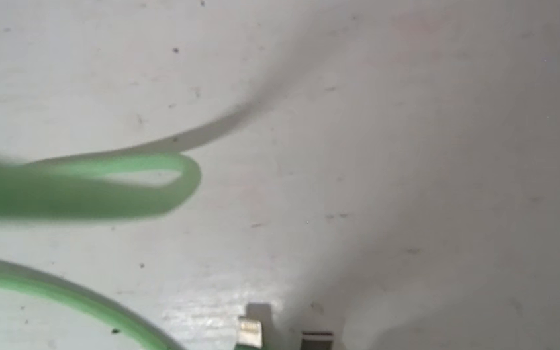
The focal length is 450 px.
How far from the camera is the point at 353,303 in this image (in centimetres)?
10.0

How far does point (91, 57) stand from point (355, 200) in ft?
0.225

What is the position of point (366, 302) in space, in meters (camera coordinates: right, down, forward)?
(0.019, 0.027, 0.100)

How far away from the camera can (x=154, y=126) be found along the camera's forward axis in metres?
0.105

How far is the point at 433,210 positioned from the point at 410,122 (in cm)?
1.8

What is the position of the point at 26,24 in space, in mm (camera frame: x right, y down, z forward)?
(-61, -34, 109)

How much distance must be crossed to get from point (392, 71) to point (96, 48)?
67mm

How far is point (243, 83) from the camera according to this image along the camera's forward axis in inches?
3.82

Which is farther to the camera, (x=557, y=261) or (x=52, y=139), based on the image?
(x=52, y=139)

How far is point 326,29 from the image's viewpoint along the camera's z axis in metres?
0.091

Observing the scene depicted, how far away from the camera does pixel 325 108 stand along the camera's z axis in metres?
0.094

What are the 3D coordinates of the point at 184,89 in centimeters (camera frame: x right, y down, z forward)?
(-2.1, -1.8, 10.1)

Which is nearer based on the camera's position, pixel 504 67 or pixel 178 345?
pixel 504 67

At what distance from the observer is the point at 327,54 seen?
0.092 meters

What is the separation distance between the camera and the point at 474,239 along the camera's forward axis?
0.091m

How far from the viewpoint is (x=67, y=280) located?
121mm

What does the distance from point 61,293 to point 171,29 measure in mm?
73

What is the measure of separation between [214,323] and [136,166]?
41mm

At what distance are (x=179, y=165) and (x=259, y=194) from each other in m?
0.020

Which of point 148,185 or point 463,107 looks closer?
point 463,107

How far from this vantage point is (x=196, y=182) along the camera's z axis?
0.105 m
